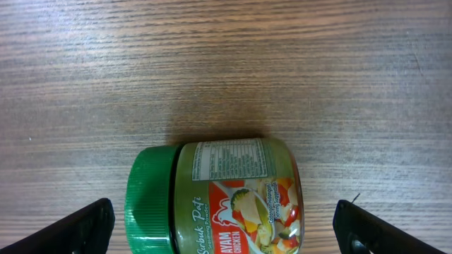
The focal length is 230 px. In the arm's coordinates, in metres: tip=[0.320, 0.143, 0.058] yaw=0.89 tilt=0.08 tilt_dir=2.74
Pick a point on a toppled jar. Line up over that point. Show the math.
Toppled jar: pixel (214, 200)
Going straight down, the gripper lands at: (223, 203)
Gap right in the picture ≈ -0.004 m
Gap up in the picture ≈ 0.000 m
Picture right, in the arm's axes = (cos(yaw), sin(yaw)) = (cos(0.89), sin(0.89)) = (0.629, 0.777)
Picture up, in the arm's axes = (-sin(yaw), cos(yaw)) = (-0.777, 0.629)
Move = gap right × picture right + gap up × picture up = -0.004 × (0.629, 0.777) + 0.000 × (-0.777, 0.629) = (-0.003, -0.003) m
Target = tip + move = (0.320, 0.143) + (-0.003, -0.003) = (0.317, 0.140) m
Distance to move = √((-0.003)² + (-0.003)²) = 0.004 m
Lined up before the move (within 0.02 m)? 0.004 < 0.02, so yes
